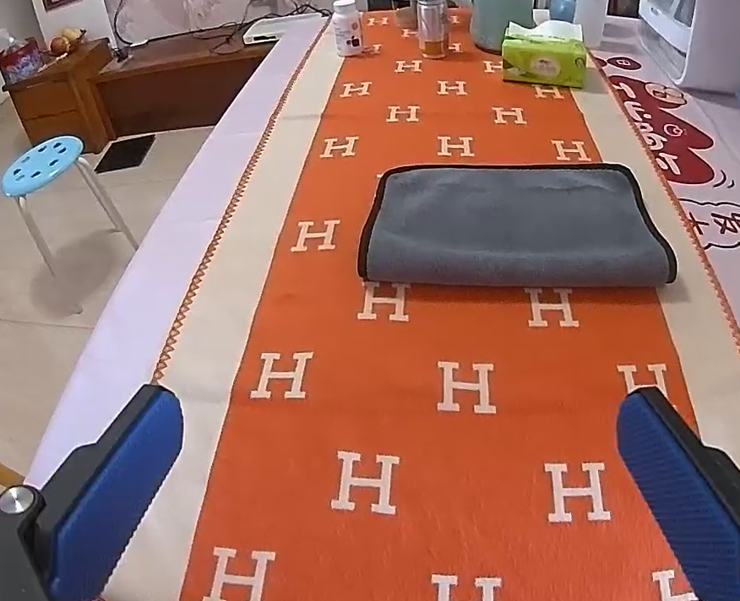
How much further from the camera does the spot at pixel column 349, row 386 appear to be than the spot at pixel column 74, row 500, in cm?

34.0

How far from the camera would you say the grey towel at column 516, row 225 is, in cm?

50.0

what depth is the orange runner at column 448, row 415 at
(Unit: cm)

38.4

what depth is the spot at pixel column 99, row 333 at
(Unit: cm)

47.5

